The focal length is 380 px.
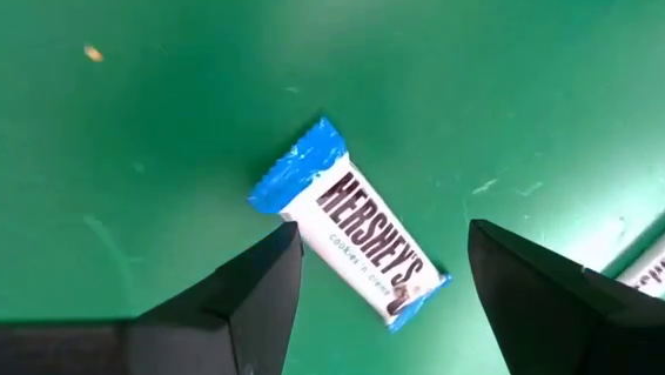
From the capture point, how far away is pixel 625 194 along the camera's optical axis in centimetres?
16.9

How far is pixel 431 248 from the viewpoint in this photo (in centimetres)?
15.2

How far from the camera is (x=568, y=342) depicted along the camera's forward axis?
0.064 metres

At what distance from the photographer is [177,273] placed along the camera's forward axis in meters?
0.126

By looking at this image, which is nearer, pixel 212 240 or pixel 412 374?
pixel 212 240

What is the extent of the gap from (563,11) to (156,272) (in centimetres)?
15.6

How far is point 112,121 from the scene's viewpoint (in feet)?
0.330

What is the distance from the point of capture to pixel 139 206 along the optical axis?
0.370 feet

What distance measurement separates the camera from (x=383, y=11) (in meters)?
0.105

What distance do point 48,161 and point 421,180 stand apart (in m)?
0.111

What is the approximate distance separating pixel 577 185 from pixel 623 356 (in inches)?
4.91

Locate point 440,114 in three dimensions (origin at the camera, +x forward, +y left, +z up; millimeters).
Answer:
(125, -36, 24)

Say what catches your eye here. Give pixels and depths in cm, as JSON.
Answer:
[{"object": "green desk", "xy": [147, 121], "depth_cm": 10.3}]

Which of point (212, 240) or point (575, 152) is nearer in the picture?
point (212, 240)

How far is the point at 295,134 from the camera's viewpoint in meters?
0.115

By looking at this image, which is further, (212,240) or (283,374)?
(283,374)

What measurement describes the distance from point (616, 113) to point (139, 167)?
0.172 m

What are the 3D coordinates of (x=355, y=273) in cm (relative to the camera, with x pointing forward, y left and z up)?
(13.8, -0.8, -3.1)
